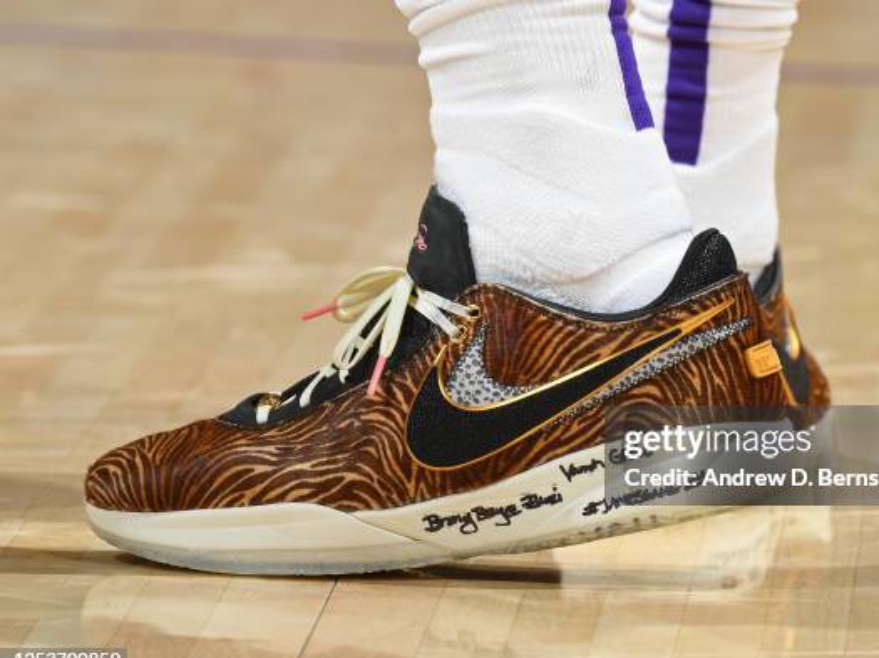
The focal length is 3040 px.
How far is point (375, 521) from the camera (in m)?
1.353
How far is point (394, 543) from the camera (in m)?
1.355
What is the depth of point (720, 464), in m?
1.369
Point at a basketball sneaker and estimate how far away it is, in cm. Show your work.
Pixel: (447, 422)
Edge pixels: (91, 523), (789, 322)
Span in pixels = √((789 - 91)² + (523 - 322)²) = 726 px
Physical span ≈ 32.4 cm
Distance = focal length × physical span / span in pixels = 3040 × 32.4 / 726 = 135.7 cm
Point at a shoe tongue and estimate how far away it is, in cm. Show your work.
Pixel: (442, 248)
Edge pixels: (436, 188), (446, 297)
Span in pixels = √((446 - 436)² + (297 - 188)²) = 109 px
Physical span ≈ 4.9 cm
Distance = focal length × physical span / span in pixels = 3040 × 4.9 / 109 = 136.7 cm
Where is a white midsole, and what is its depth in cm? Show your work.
Pixel: (394, 531)
Edge pixels: (102, 536), (700, 501)
Span in pixels = √((700 - 102)² + (536 - 501)²) = 599 px
Physical span ≈ 26.7 cm
Distance = focal length × physical span / span in pixels = 3040 × 26.7 / 599 = 135.5 cm
